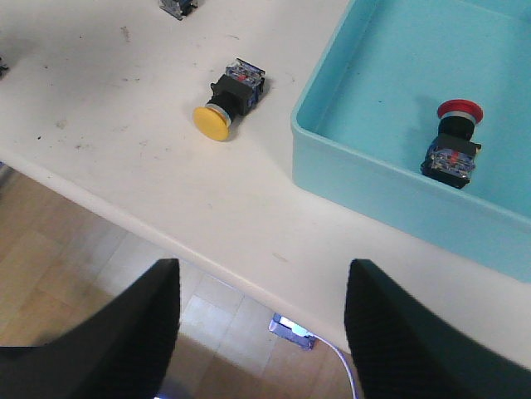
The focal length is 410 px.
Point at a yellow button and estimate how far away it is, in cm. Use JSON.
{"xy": [211, 122], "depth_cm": 37.1}
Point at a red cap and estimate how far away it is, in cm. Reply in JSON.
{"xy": [463, 105], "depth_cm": 37.3}
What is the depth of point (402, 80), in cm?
42.7
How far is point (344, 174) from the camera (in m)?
0.311
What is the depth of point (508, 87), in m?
0.430
